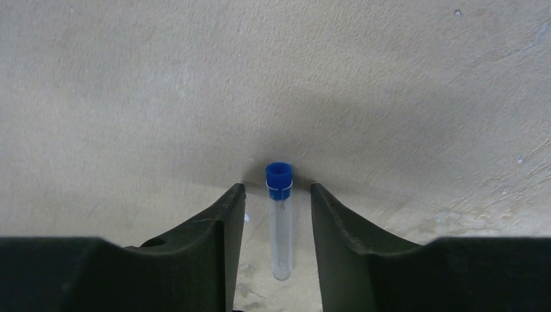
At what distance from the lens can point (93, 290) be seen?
0.034m

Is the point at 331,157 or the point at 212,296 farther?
the point at 331,157

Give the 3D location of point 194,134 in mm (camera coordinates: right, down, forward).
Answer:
(-43, -13, 141)

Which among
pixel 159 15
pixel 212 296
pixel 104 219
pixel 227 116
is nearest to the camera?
pixel 212 296

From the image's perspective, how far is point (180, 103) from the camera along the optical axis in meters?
0.132

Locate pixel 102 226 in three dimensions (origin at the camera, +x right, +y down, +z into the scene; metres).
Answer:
(-0.115, 0.042, 0.180)

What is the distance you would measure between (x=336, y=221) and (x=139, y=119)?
107 millimetres

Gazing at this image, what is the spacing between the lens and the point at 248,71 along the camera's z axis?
0.402ft

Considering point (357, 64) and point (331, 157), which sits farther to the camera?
point (331, 157)

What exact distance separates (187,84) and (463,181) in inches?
5.68

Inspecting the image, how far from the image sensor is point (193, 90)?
12.9cm

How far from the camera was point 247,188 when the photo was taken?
15.6cm

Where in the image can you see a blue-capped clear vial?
(279, 218)

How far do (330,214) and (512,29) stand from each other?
100mm

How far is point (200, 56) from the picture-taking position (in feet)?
0.396

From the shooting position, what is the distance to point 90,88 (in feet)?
0.431

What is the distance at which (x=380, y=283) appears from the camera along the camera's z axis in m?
0.053

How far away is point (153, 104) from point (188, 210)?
0.066 meters
